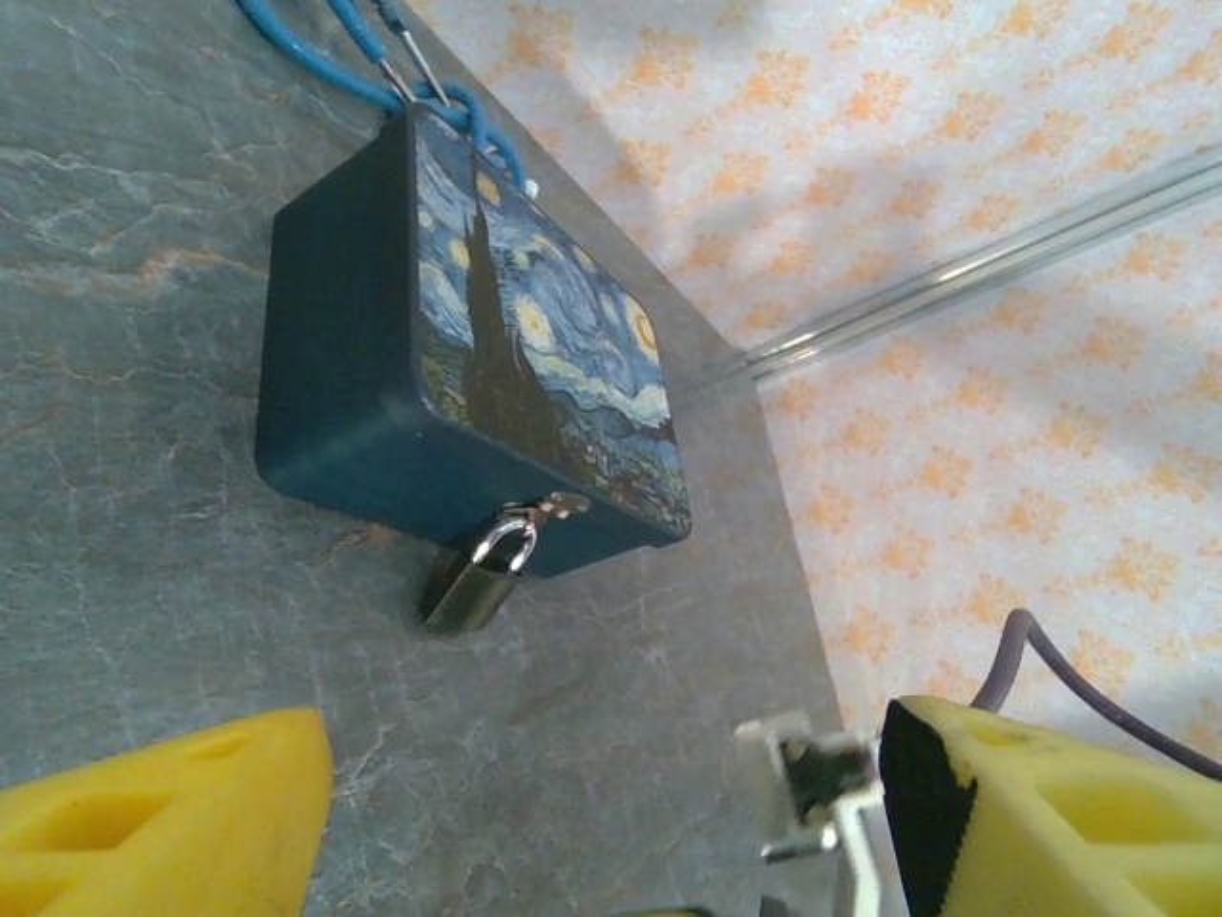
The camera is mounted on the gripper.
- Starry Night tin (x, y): (x=344, y=383)
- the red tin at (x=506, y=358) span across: red tin not visible
